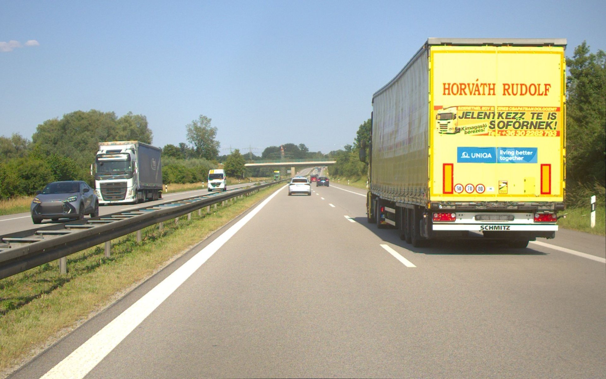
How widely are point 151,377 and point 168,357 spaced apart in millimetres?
894

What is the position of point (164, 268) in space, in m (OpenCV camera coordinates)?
(-2.21, 1.34, 17.53)

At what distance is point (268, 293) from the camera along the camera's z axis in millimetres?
14043

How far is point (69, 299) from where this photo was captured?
1289 centimetres

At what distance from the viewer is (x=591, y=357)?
9088mm

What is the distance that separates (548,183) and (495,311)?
300 inches

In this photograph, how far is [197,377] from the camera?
8232 mm

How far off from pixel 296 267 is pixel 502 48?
5.34 metres

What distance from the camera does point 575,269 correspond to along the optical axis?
17937mm

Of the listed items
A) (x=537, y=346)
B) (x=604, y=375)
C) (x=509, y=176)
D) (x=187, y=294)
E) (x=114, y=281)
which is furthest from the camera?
(x=509, y=176)

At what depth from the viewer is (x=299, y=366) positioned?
28.5ft

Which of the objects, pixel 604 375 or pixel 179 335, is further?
pixel 179 335

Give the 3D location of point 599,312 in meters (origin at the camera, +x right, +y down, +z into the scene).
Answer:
(3.37, 1.43, 12.22)

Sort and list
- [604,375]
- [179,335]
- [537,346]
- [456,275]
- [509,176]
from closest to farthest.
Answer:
[604,375] < [537,346] < [179,335] < [456,275] < [509,176]

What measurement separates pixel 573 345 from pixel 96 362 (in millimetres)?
4235

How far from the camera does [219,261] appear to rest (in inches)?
764

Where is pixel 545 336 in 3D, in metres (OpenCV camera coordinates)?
(2.34, 1.43, 10.34)

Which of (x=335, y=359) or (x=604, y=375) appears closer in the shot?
(x=604, y=375)

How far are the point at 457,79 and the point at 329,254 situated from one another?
441 cm

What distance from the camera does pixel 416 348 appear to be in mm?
9690

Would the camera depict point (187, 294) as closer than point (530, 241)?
Yes

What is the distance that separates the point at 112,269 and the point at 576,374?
9859 millimetres

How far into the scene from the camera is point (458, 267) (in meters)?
18.0
